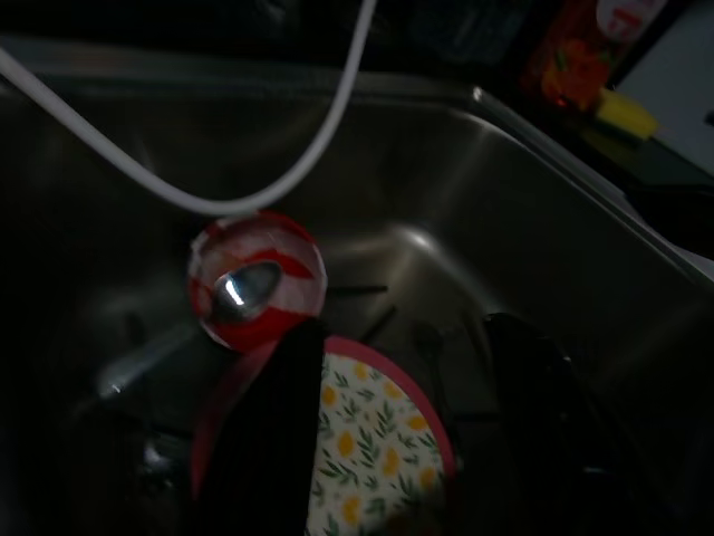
Q: The spoon: how wide? [centimetres] Round it. Format: JSON
A: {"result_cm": 5}
